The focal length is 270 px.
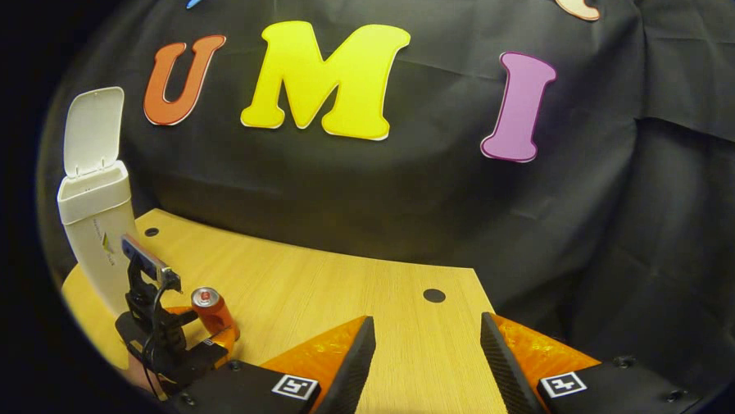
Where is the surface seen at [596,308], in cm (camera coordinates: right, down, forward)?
(65.4, 36.5, 49.8)

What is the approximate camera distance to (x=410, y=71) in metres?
0.49

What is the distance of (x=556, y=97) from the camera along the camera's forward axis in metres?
0.46

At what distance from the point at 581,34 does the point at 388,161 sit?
2.266 feet

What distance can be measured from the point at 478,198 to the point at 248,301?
0.60m

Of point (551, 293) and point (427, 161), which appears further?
point (551, 293)

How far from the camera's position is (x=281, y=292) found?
55.0 centimetres

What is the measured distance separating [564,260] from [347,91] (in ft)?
2.71

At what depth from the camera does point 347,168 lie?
59.0 centimetres

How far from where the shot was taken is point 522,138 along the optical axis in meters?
0.51

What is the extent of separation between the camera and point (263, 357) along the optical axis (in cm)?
36.6

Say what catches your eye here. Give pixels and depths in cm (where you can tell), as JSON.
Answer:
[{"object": "bin", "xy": [96, 226]}, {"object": "can", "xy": [213, 310]}, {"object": "desktop", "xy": [362, 292], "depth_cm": 58.7}]

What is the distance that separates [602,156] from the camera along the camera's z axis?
0.49m

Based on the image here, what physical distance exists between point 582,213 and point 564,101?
0.37m

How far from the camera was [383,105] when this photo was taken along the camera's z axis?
0.53 metres

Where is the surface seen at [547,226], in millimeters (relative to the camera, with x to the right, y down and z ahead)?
(495, 67, 598)

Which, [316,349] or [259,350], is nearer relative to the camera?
[316,349]

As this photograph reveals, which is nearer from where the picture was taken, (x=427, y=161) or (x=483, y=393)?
(x=483, y=393)
